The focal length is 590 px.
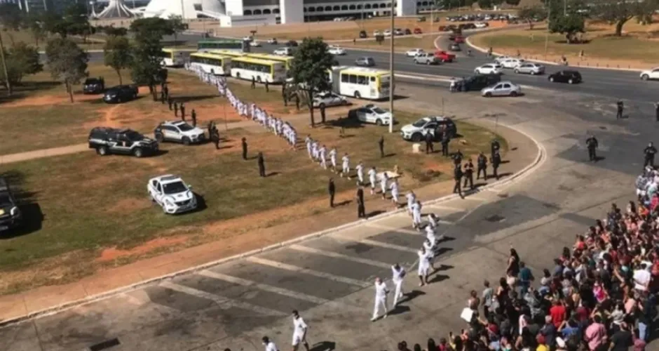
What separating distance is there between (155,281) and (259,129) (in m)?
22.2

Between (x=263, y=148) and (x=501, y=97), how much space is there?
23.8m

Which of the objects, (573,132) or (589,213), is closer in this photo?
(589,213)

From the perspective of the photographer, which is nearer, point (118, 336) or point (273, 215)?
point (118, 336)

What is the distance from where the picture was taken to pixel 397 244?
68.7 ft

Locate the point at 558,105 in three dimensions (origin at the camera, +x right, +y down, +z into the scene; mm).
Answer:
(17441, -5315, 44688)

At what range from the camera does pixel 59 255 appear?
21.3 meters

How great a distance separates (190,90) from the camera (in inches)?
2331

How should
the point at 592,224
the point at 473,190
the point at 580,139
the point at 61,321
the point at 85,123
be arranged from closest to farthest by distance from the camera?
1. the point at 61,321
2. the point at 592,224
3. the point at 473,190
4. the point at 580,139
5. the point at 85,123

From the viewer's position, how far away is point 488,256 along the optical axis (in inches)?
764

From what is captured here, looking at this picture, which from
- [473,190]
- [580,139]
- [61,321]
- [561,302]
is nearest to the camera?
[561,302]

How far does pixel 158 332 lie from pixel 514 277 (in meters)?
9.62

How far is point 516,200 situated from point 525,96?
1058 inches

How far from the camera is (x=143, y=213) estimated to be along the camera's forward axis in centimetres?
2536

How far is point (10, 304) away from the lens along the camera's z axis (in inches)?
701

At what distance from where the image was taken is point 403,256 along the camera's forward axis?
65.2ft

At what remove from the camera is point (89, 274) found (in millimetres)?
19656

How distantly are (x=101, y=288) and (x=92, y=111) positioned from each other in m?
34.8

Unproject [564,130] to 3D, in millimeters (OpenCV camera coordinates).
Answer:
(14845, -2862, 37125)

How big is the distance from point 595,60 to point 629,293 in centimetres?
6635

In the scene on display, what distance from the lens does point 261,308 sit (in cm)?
1664

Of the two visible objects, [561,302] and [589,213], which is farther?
[589,213]

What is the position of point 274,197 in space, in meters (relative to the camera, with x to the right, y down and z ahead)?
(-2.50, 1.00, 26.59)
